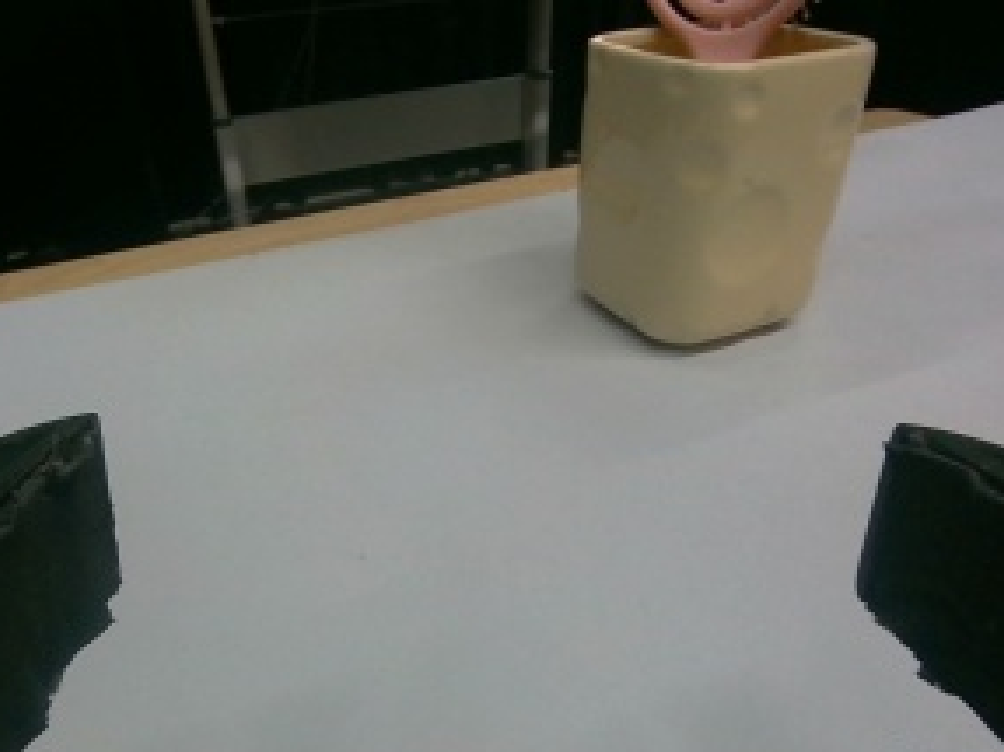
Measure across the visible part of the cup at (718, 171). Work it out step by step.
True size ≈ 9.7 cm
Opposite edges: (583, 163), (841, 180)
Size in pixels = √((841 - 583)² + (180 - 163)²) = 259 px
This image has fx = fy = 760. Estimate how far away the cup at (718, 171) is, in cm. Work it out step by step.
Distance from the camera = focal length × true size / size in pixels = 760 × 9.7 / 259 = 28.5 cm
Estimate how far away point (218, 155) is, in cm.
163.0
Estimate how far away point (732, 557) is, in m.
0.221
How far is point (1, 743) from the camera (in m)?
0.067
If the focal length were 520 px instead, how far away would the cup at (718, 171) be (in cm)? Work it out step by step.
Distance from the camera = focal length × true size / size in pixels = 520 × 9.7 / 259 = 19.5 cm
